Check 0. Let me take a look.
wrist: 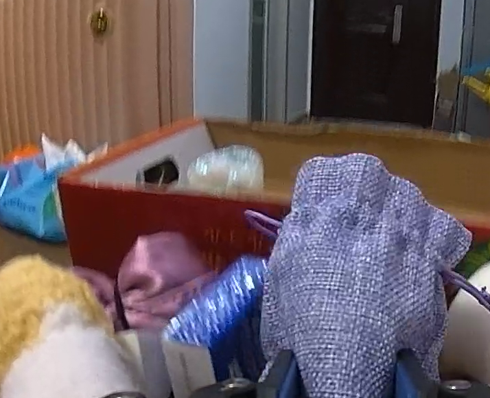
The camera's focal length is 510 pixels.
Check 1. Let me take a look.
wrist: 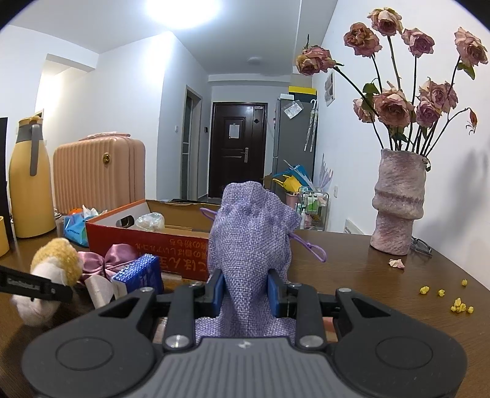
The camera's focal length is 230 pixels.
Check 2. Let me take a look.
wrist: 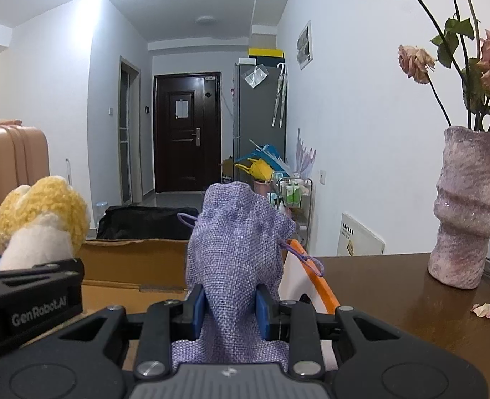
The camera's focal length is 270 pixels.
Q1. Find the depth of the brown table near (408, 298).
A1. It's 29.2 centimetres away.

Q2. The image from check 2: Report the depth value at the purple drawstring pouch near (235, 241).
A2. Roughly 15.4 centimetres from the viewpoint.

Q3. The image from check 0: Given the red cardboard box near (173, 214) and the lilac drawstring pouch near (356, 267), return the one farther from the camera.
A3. That's the red cardboard box.

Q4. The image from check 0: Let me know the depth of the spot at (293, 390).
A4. Roughly 12.5 centimetres from the viewpoint.

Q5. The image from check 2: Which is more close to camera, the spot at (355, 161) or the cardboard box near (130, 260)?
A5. The cardboard box near (130, 260), I think.

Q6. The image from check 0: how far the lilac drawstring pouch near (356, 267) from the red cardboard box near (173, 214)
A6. About 17.2 centimetres, straight-line.

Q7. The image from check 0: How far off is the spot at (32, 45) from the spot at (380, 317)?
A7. Approximately 53.7 centimetres.

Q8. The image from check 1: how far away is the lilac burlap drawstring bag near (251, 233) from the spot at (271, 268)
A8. Just about 2.8 centimetres.

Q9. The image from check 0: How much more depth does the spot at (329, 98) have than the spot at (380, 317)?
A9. Estimated 464.2 centimetres.

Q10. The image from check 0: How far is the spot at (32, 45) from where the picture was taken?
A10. It's about 54.0 centimetres away.

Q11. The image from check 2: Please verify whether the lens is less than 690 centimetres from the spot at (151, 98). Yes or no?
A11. Yes.

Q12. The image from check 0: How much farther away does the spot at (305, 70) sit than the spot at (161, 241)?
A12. Depth difference is 442.4 centimetres.

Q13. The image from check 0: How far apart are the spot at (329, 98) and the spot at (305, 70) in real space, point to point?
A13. Roughly 35.2 centimetres in a straight line.

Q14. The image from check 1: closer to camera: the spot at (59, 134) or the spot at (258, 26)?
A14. The spot at (258, 26) is the nearer one.

